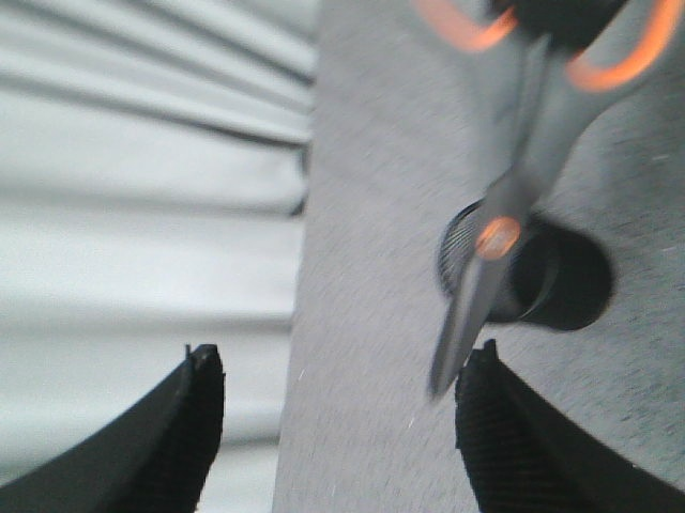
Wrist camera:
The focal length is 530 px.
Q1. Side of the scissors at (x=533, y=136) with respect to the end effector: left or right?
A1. Right.

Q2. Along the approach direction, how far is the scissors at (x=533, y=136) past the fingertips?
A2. Approx. 9.5 centimetres.

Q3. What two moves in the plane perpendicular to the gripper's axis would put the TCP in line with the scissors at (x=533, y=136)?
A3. Right: 7.1 centimetres; up: 3.8 centimetres.

